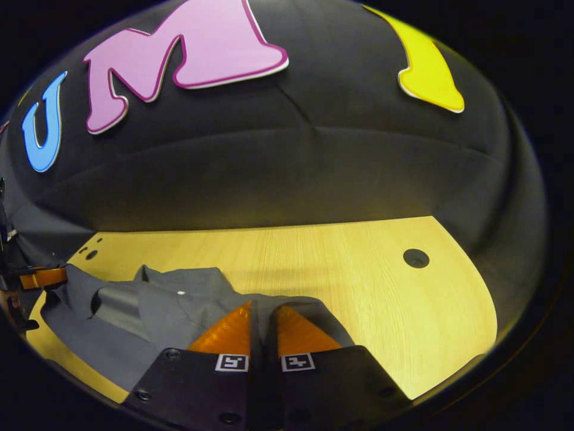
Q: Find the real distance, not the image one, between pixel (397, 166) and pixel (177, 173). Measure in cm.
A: About 39 cm
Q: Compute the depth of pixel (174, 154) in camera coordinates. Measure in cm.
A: About 26 cm
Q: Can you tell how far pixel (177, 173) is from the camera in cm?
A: About 29 cm
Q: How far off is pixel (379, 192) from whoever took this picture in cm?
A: About 34 cm
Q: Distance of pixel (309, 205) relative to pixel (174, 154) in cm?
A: About 26 cm
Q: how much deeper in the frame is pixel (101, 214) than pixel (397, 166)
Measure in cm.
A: About 5 cm
